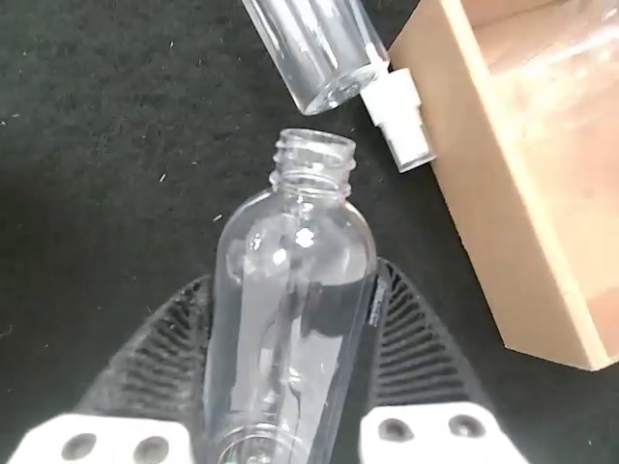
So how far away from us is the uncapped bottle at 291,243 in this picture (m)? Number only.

0.112

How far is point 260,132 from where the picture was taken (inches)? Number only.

7.6

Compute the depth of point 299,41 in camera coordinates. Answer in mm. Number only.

171

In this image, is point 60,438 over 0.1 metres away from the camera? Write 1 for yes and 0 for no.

0

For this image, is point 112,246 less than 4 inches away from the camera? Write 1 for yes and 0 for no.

0

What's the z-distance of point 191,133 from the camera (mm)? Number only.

189

